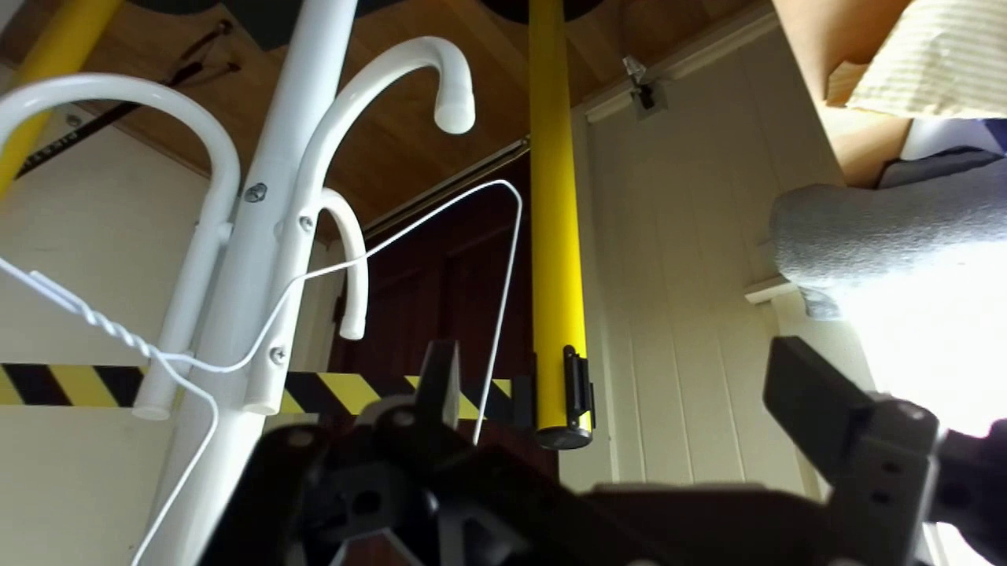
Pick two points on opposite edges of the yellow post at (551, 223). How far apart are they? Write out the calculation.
Actual size: about 6.3 cm
Edge pixels: (532, 224), (577, 223)
Apparent size = sqrt((577 - 532)^2 + (224 - 223)^2) = 45 px
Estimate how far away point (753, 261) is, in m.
1.095
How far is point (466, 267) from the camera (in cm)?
166.3
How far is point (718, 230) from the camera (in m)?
1.173
